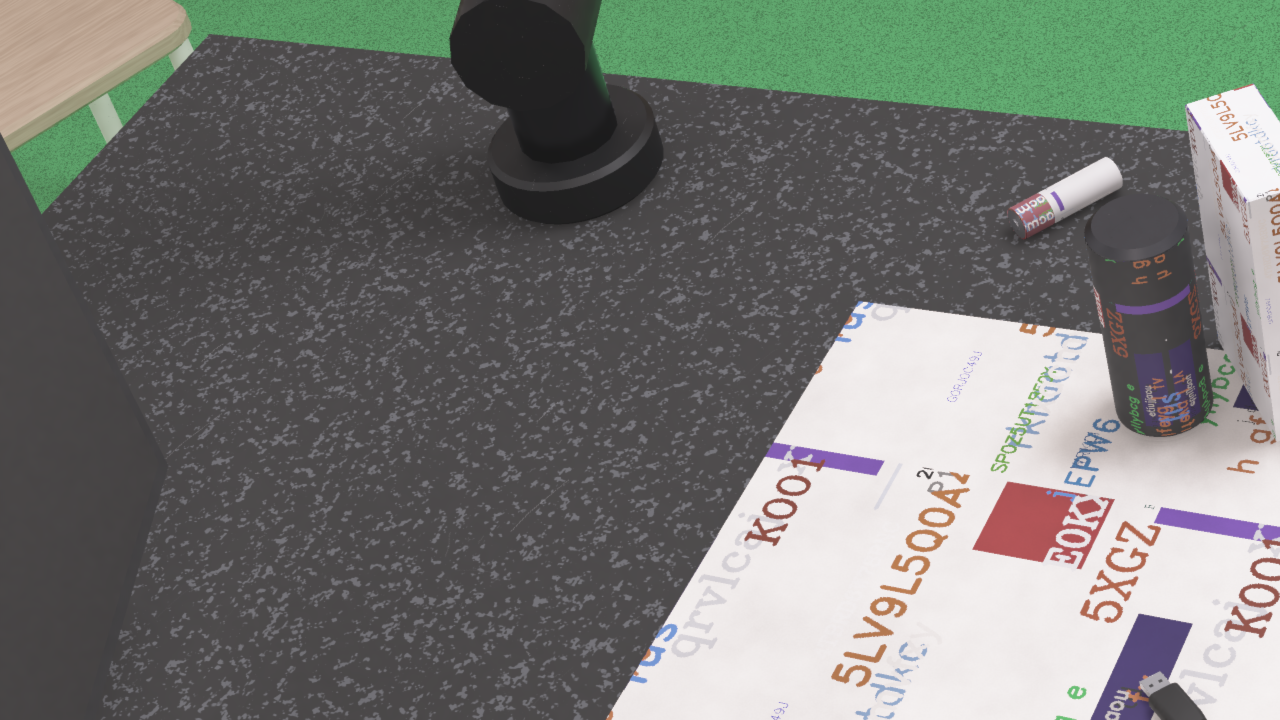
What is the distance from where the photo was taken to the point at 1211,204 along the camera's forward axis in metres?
1.380

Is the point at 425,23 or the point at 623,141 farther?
the point at 425,23

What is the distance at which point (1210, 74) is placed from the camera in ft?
10.309

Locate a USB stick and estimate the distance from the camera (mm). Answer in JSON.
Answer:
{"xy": [1170, 699], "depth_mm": 1278}

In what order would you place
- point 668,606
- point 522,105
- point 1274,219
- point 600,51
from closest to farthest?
point 1274,219 → point 668,606 → point 522,105 → point 600,51

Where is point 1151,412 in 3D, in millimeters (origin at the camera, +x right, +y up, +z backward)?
(275, -28, -1412)

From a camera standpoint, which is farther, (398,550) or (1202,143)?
(398,550)

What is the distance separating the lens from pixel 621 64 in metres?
3.474

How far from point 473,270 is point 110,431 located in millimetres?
366

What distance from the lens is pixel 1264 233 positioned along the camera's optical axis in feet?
4.307

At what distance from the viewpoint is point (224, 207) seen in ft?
5.982

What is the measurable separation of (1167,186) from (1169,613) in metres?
0.348

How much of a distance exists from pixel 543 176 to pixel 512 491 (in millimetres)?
257

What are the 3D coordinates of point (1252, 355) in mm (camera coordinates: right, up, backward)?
(325, 2, -1395)

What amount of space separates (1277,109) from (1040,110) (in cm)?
28.2

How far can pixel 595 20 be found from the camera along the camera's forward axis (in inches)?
65.52

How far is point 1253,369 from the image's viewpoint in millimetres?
1404

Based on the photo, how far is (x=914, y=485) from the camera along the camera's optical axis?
144.8cm
